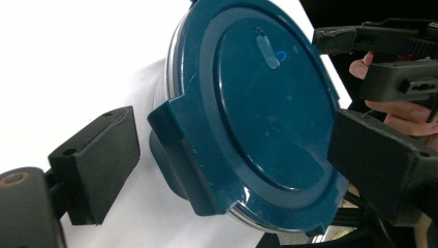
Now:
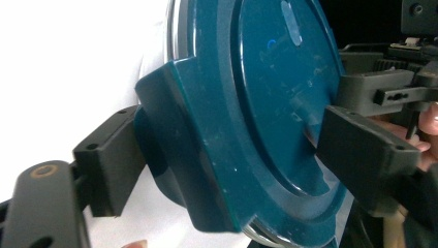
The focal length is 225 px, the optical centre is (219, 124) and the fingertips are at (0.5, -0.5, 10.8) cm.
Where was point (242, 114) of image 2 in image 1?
[225, 129]
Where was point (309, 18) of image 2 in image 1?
[287, 41]
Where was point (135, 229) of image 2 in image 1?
[158, 227]
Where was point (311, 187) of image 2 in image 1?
[294, 183]
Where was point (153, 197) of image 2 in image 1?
[170, 200]
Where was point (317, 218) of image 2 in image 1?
[304, 208]
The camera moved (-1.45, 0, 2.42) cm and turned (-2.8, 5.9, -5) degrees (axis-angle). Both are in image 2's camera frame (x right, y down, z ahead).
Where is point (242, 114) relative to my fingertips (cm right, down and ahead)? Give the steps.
In image 1: (225, 129)
Lens distortion: small
Without the rotation = (225, 129) rotated by (2.8, -5.9, 5) degrees = (202, 117)
Shift in x = 202 - 242 = -40 px
Pixels from centre = 202 - 219 = -17 px
Depth = (focal length · move right - pixels from centre · move ahead) / shift = (225 · (-1.45) - (-17) · 2.42) / (-40) = (-326.25 - (-41.14)) / (-40) = -285.11 / (-40) = 7.1 cm
Right of the camera = (x - centre x) · depth / focal length = (242 - 219) · 7.1 / 225 = 0.7 cm
Down from the camera = (y - centre y) · depth / focal length = (114 - 124) · 7.1 / 225 = -0.3 cm
From the fingertips = (right, down, depth) - fingertips = (0.7, -0.3, 7.1) - (0.5, -0.5, 10.8) = (0.2, 0.2, -3.7) cm
Is that point where the fingertips would close? maybe
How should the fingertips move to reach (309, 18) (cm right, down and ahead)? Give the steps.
In image 1: (287, 41)
Lens distortion: small
Without the rotation = (287, 41) rotated by (2.8, -5.9, 5) degrees = (271, 36)
Shift in x = 271 - 309 = -38 px
Pixels from centre = 271 - 219 = 52 px
Depth = (focal length · move right - pixels from centre · move ahead) / shift = (225 · (-1.45) - 52 · 2.42) / (-38) = (-326.25 - 125.84) / (-38) = -452.09 / (-38) = 11.9 cm
Right of the camera = (x - centre x) · depth / focal length = (309 - 219) · 11.9 / 225 = 4.8 cm
Down from the camera = (y - centre y) · depth / focal length = (18 - 124) · 11.9 / 225 = -5.6 cm
From the fingertips = (right, down, depth) - fingertips = (4.8, -5.6, 11.9) - (0.5, -0.5, 10.8) = (4.3, -5.1, 1.1) cm
Is that point where the fingertips would close? no
